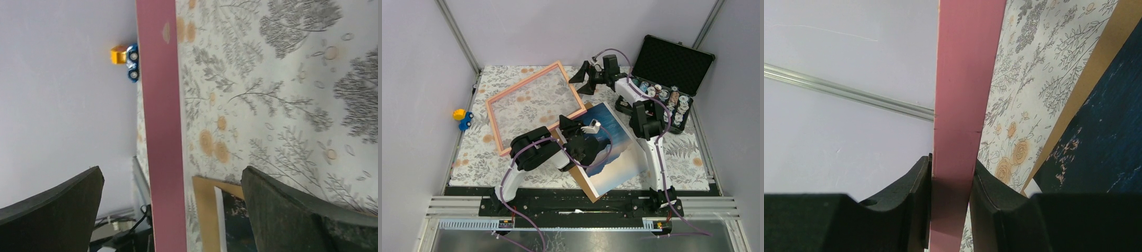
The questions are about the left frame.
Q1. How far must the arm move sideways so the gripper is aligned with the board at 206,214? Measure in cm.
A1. 5.3 centimetres right

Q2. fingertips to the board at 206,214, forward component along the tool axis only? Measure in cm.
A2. 7.2 centimetres

